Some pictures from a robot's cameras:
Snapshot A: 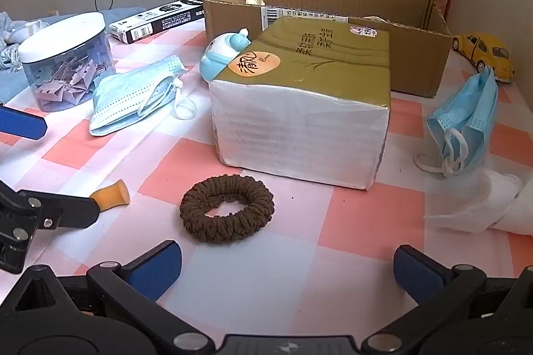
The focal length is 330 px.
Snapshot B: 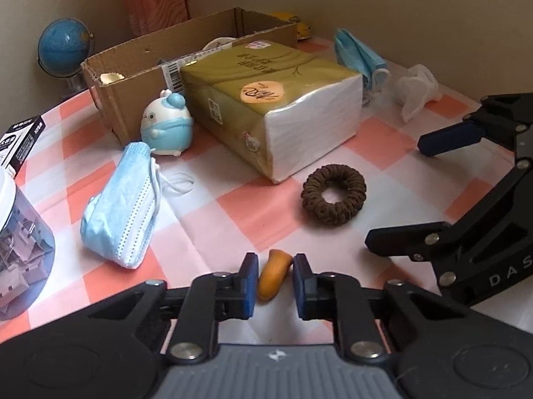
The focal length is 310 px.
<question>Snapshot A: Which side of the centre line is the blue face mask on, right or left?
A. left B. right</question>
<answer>B.</answer>
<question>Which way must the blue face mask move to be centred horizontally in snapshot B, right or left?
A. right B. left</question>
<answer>B.</answer>
